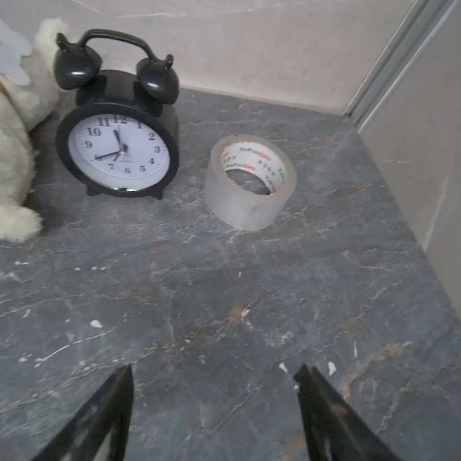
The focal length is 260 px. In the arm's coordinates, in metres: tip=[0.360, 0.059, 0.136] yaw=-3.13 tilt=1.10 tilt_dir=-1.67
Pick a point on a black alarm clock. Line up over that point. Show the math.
Black alarm clock: pixel (118, 150)
Going straight down, the gripper lands at: (185, 404)
Error right in the image ≈ -0.084 m
Error up in the image ≈ 0.177 m
Image right, in the arm's axes = (cos(yaw), sin(yaw)) = (cos(-3.13), sin(-3.13)) = (-1.000, -0.012)
Image up, in the arm's axes = (-sin(yaw), cos(yaw)) = (0.012, -1.000)
Move = error right × image right + error up × image up = -0.084 × (-1.000, -0.012) + 0.177 × (0.012, -1.000) = (0.086, -0.176) m
Goal = tip + move = (0.360, 0.059) + (0.086, -0.176) = (0.446, -0.117) m
Length of the move = √(0.086² + (-0.176)²) = 0.196 m
Already lined up (within 0.02 m)? 0.196 ≥ 0.02, so no
